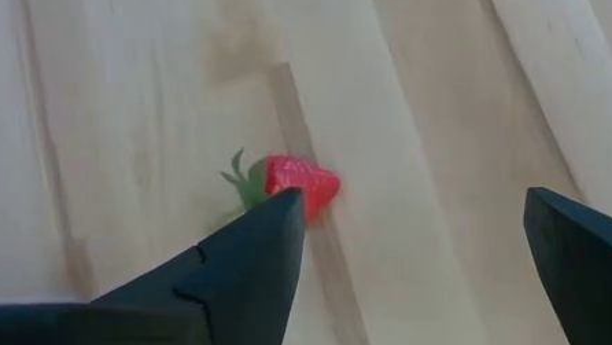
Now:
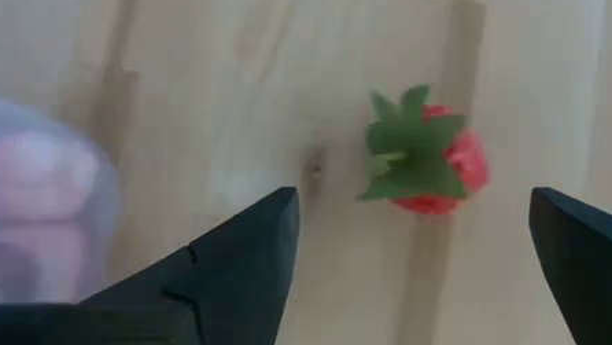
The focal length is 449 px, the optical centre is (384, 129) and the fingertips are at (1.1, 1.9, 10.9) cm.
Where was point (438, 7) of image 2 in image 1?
[257, 83]
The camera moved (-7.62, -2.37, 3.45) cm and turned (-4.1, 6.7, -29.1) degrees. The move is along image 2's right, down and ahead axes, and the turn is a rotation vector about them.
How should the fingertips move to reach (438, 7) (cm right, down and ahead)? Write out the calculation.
Same point in image 1: (257, 83)
Lens distortion: small
Corrected for the turn = (257, 83) rotated by (4.1, -6.7, 29.1) degrees = (247, -23)
Disparity in x = 247 − 438 = -191 px
Pixels from centre = 247 − 384 = -137 px
Depth = (focal length × move right − pixels from centre × move ahead) / disparity = (449 × (-7.62) − (-137) × 3.45) / (-191) = (-3421.38 − (-472.65)) / (-191) = -2948.73 / (-191) = 15.4 cm
Right of the camera = (x − centre x) × depth / focal length = (438 − 384) × 15.4 / 449 = 1.9 cm
Down from the camera = (y − centre y) × depth / focal length = (7 − 129) × 15.4 / 449 = -4.2 cm
Offset = (right, down, depth) − fingertips = (1.9, -4.2, 15.4) − (1.1, 1.9, 10.9) = (0.8, -6.1, 4.5) cm
Would the fingertips close on that exact spot? no
